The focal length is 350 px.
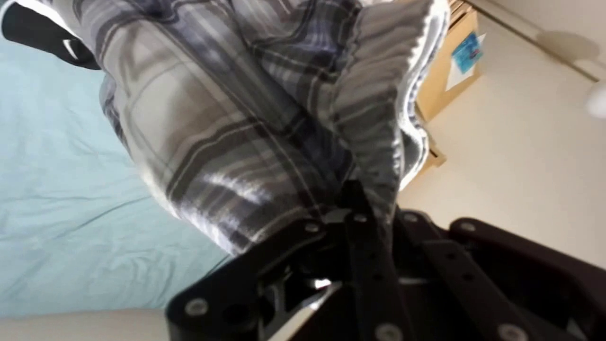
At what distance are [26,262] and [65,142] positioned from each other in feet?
1.536

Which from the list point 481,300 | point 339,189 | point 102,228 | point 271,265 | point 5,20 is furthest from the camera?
point 102,228

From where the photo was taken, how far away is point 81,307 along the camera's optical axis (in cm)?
134.5

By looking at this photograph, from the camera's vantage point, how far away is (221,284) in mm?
92

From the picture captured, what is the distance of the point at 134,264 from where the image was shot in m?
1.337

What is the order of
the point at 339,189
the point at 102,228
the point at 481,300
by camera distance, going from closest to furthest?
the point at 481,300 → the point at 339,189 → the point at 102,228

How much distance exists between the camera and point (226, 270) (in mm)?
98

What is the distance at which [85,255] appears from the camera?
3.850ft

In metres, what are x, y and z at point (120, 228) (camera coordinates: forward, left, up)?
(1.178, 0.626, -0.194)

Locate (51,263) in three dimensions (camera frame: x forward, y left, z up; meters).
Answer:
(1.113, 0.814, -0.292)

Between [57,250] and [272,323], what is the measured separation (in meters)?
1.275

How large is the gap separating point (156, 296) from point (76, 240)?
1.873ft

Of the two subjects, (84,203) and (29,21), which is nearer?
(29,21)

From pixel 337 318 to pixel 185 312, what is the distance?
0.036 metres

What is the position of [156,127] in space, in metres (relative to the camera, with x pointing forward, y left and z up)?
(0.171, 0.074, 0.022)

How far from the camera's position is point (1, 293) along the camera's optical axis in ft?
3.594

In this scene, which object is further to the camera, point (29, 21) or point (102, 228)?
point (102, 228)

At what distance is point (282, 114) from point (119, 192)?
1.060 metres

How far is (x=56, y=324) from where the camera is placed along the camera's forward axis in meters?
1.330

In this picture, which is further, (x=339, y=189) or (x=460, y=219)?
(x=339, y=189)

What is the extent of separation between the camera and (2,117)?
74.9cm

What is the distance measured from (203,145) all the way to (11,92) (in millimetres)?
796

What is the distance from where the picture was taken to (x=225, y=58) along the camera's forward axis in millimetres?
184
